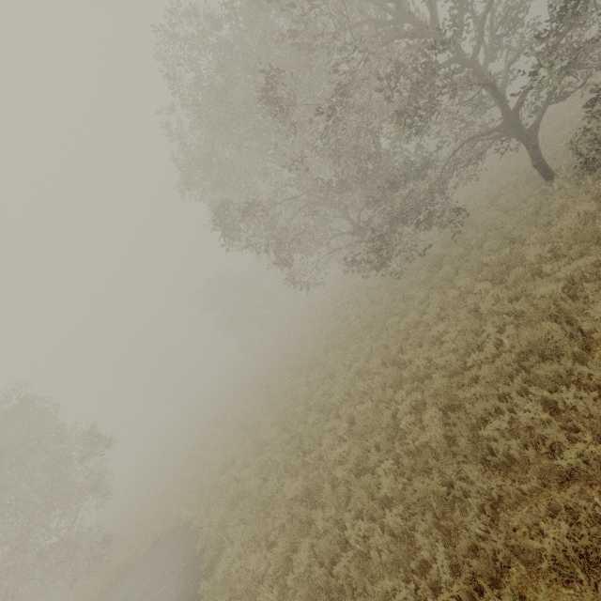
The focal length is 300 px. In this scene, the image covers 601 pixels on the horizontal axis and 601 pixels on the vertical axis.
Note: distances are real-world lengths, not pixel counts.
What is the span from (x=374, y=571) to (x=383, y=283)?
1528 centimetres

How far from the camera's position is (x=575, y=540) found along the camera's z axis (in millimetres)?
3598

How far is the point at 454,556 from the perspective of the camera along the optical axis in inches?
187

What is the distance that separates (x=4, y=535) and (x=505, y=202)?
2888 centimetres

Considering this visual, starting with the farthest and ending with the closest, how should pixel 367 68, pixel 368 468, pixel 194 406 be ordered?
pixel 194 406 → pixel 367 68 → pixel 368 468

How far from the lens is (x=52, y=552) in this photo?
1423cm

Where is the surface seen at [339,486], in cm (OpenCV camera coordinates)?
(101, 482, 777)

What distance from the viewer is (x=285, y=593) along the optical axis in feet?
22.0

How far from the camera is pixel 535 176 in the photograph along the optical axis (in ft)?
48.2

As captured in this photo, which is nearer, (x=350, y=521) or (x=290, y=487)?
(x=350, y=521)

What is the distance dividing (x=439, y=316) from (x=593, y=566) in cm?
822

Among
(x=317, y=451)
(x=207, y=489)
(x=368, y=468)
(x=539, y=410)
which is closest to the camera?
(x=539, y=410)

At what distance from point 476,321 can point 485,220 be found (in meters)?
8.69

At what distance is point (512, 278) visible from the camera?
340 inches

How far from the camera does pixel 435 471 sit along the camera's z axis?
5578mm

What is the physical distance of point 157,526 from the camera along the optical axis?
50.4 ft

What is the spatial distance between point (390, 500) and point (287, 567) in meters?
3.04

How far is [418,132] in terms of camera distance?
10156mm

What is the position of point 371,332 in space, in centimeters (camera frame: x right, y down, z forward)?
(342, 156, 1452)

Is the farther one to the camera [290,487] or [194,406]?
[194,406]

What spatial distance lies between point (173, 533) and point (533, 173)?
80.1 feet

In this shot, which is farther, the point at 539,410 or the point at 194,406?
the point at 194,406
